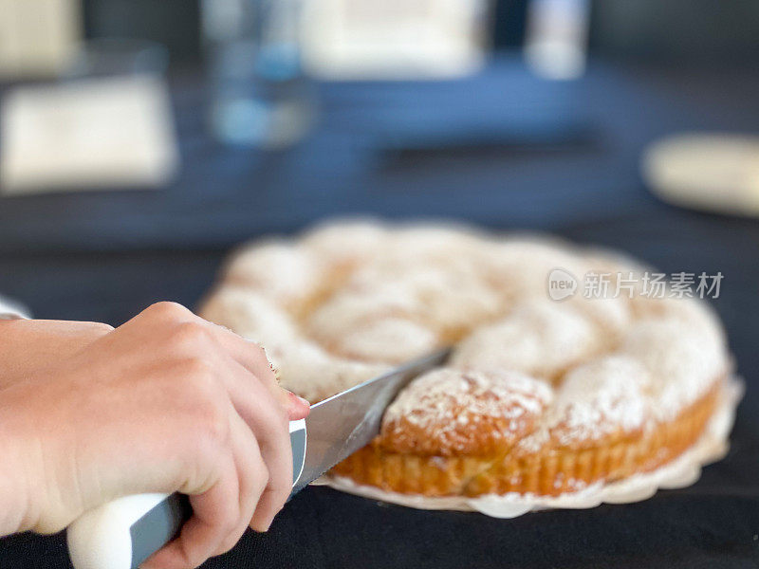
the serrated knife blade seen at (355, 416) depth from viewpoint = 21.1 inches
the golden brown cake crust seen at (501, 358) observed depth = 24.1 inches
the serrated knife blade seen at (355, 416) grasp width = 0.9 inches
the golden brown cake crust seen at (501, 358) long side = 10.4 inches
